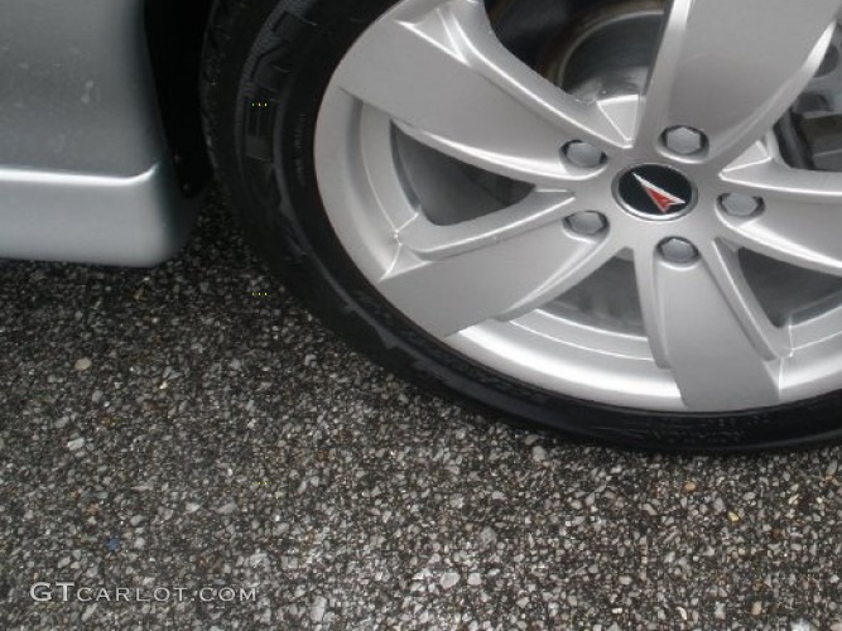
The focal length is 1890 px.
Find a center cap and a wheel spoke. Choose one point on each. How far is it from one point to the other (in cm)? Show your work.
Center cap: at (654, 192), depth ≈ 133.8 cm
Wheel spoke: at (471, 94), depth ≈ 129.3 cm
Gap in the image plane ≈ 14.3 cm
Depth gap = 133.8 - 129.3 = 4.5 cm
Distance = sqrt(gap in the image plane^2 + depth gap^2) = sqrt(14.3^2 + 4.5^2) = 15.0 cm
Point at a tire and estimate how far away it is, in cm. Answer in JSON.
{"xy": [668, 110], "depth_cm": 127.2}
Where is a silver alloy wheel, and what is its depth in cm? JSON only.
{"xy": [650, 144], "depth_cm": 129.8}
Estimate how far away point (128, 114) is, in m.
1.334
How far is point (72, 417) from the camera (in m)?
1.521
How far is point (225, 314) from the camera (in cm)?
160.3
